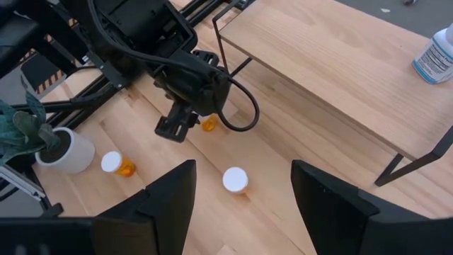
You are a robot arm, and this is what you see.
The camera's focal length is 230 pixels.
To push the orange white-capped bottle near (117, 165) aside, should the gripper travel along the left or right part of the frame?

Left

If every pixel's x is replaced by image width minus x, does the orange white-capped bottle near (117, 165) then sit to the right or left of the white cap near (235, 177)?

Right

If a printer prints this photo starting from its top edge, which of the white bottle near (433, 63) or the orange white-capped bottle near (117, 165) gets printed first?

The white bottle

If you cropped inward from the left edge of this photo, which would be cut off first, the white bottle near (433, 63) or the white cap near (235, 177)?

The white cap

If the gripper closed right now aiming at the white bottle near (433, 63), on which side of the white bottle near (433, 63), from the camera's view, would the gripper close, left or right?

Left

